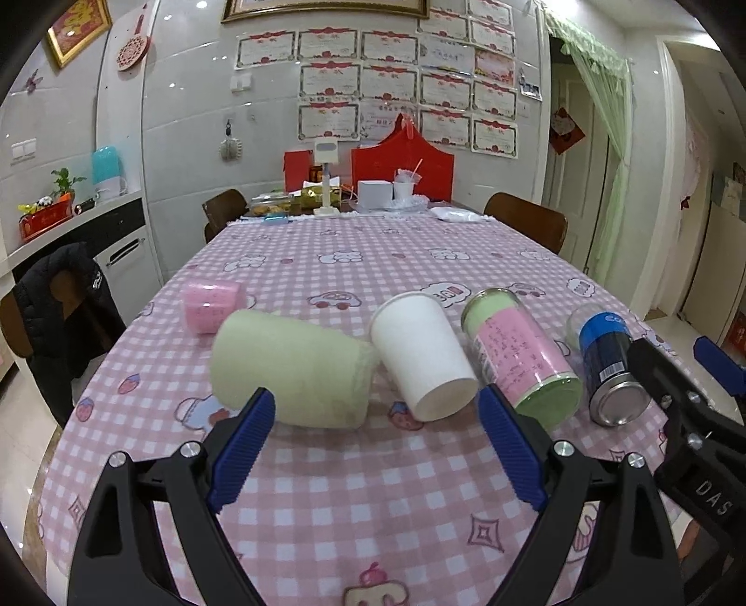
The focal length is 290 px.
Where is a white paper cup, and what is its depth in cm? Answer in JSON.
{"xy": [422, 354], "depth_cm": 20.0}
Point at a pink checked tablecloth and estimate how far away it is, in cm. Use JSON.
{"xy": [350, 490], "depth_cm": 15.9}
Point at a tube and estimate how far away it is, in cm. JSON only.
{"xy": [522, 354], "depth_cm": 18.5}
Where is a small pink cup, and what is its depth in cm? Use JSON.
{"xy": [210, 306], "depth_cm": 26.3}
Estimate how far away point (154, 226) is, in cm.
110.4
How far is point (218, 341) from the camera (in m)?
0.163
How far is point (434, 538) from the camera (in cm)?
12.9
